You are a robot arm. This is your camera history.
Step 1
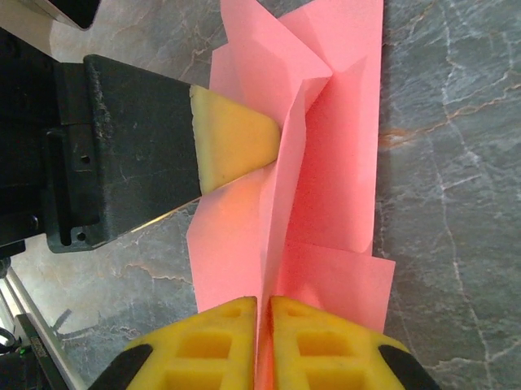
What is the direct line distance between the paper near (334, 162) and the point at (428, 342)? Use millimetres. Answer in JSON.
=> {"answer_mm": 60}
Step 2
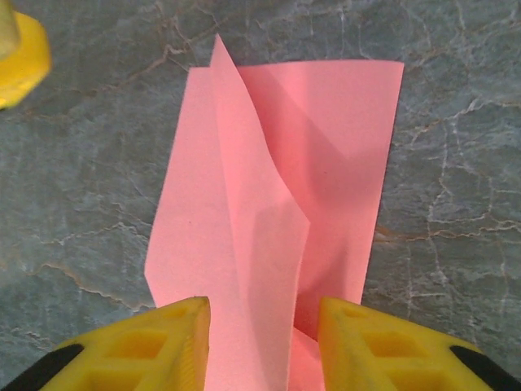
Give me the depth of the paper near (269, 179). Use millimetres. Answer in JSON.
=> {"answer_mm": 125}
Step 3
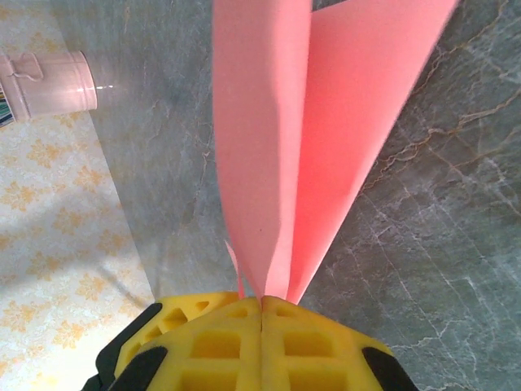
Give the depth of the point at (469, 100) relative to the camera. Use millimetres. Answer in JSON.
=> {"answer_mm": 90}
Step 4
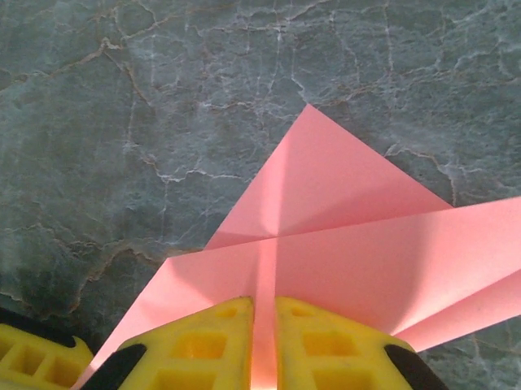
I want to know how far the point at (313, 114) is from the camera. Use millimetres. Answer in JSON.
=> {"answer_mm": 104}
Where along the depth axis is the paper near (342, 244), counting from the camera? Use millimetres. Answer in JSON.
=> {"answer_mm": 88}
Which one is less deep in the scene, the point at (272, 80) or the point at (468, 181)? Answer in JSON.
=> {"answer": "point at (468, 181)"}
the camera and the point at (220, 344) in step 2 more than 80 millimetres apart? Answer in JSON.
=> {"answer": true}
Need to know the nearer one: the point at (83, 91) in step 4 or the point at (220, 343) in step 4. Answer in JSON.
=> {"answer": "point at (220, 343) in step 4"}
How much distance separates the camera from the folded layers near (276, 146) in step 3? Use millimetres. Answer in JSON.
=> {"answer_mm": 111}
